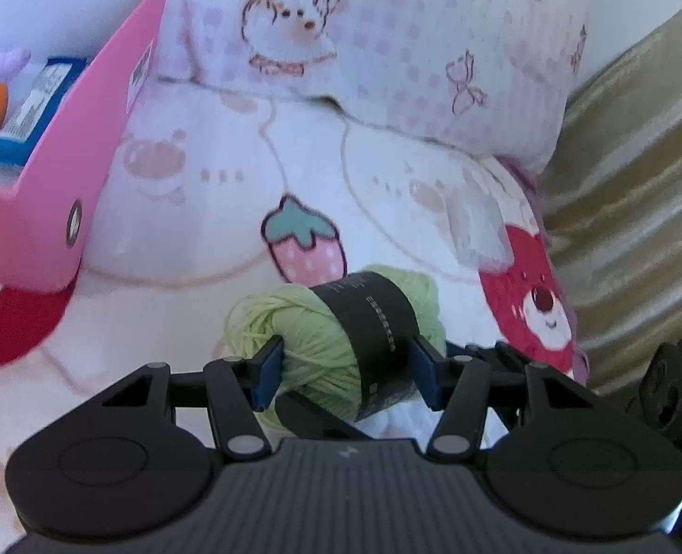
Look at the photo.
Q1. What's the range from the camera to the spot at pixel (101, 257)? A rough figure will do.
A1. Depth: 18 cm.

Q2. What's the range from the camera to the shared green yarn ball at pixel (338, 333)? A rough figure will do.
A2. Depth: 14 cm.

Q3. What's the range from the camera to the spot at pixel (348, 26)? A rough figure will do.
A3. Depth: 26 cm.

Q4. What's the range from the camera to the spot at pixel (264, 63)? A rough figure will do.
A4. Depth: 26 cm.

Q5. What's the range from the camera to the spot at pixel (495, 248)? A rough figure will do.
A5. Depth: 33 cm.

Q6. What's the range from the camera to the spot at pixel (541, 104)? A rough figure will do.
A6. Depth: 38 cm.

